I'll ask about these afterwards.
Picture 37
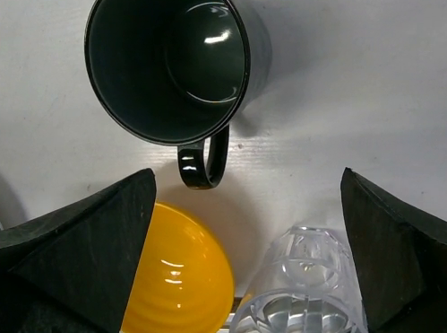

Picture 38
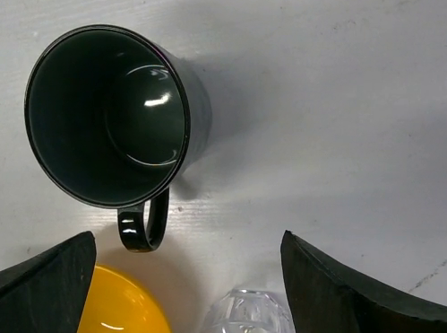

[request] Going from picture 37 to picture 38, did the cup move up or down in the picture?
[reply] down
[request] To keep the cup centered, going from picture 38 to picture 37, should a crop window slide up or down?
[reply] up
